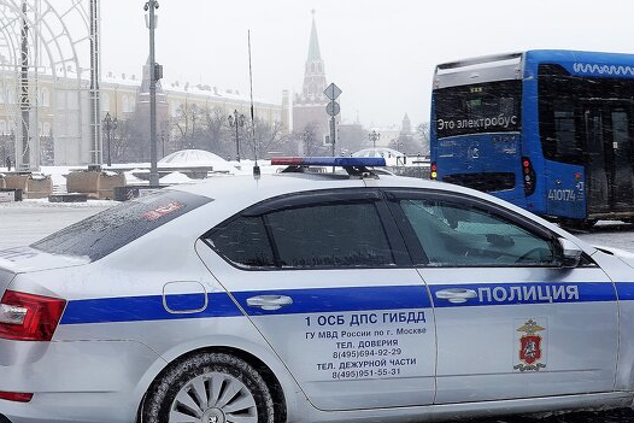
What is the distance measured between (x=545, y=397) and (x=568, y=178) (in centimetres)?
1366

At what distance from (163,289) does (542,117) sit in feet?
48.1

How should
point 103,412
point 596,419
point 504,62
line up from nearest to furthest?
point 103,412, point 596,419, point 504,62

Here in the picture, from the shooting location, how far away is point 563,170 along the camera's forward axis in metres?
19.0

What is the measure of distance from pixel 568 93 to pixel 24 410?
15622 millimetres

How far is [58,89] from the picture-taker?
36519 millimetres

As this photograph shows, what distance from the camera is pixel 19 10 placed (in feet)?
108

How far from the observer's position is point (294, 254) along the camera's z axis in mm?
5396

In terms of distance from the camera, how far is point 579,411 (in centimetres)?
661

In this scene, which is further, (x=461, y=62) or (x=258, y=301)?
(x=461, y=62)

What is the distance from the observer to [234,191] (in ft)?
18.3

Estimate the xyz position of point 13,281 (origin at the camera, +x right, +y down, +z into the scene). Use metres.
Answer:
(-1.44, 0.34, 4.95)

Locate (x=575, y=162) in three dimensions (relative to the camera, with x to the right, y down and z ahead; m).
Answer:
(4.43, -0.86, 19.20)

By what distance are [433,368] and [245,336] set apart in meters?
1.05

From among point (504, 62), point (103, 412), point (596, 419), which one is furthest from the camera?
point (504, 62)

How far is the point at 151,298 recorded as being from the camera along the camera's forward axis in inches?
194

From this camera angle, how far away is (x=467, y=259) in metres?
5.79

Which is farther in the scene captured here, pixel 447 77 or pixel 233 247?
pixel 447 77

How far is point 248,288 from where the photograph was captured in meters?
5.16

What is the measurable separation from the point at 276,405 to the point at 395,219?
1187 millimetres

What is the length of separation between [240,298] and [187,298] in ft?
0.88

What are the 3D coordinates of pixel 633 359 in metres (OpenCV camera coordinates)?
(1.70, 0.80, 6.08)
